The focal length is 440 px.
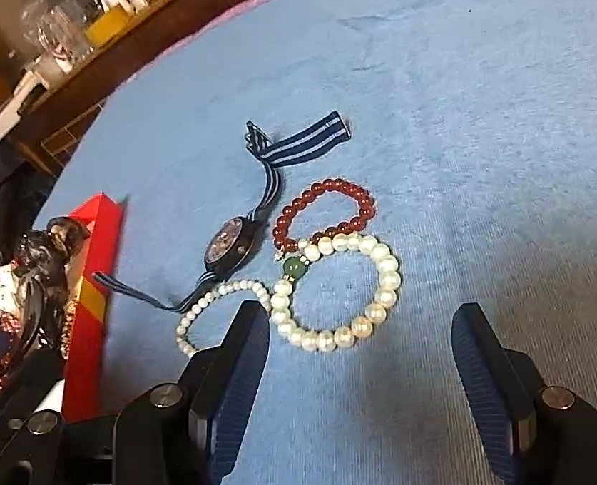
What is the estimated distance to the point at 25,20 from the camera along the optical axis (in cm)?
104.5

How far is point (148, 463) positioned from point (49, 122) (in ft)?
4.344

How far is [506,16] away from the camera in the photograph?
283 millimetres

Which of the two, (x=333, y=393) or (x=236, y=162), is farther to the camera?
(x=236, y=162)

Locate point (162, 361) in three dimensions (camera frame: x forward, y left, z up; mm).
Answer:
(267, 89, -77)

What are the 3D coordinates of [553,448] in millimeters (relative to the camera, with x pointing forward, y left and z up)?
(62, -43, -38)

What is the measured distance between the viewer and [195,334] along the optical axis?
26.5 cm

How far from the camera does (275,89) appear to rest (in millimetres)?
401

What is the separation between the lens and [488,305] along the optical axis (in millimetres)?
173

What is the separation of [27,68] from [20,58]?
0.196 ft

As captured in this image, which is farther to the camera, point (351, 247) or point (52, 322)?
point (52, 322)

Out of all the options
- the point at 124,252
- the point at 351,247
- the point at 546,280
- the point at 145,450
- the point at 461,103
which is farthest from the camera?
the point at 124,252

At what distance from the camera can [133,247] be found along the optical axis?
0.369 m

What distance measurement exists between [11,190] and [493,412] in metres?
1.491

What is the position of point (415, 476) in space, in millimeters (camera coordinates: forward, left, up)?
(149, -42, -92)

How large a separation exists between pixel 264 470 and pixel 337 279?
0.342 ft

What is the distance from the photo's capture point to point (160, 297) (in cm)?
30.5

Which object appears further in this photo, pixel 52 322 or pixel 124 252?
pixel 124 252

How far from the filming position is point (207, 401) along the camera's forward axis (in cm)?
8.2

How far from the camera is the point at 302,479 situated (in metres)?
0.172

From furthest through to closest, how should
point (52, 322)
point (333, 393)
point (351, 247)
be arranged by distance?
point (52, 322), point (351, 247), point (333, 393)

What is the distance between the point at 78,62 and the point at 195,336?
0.952m
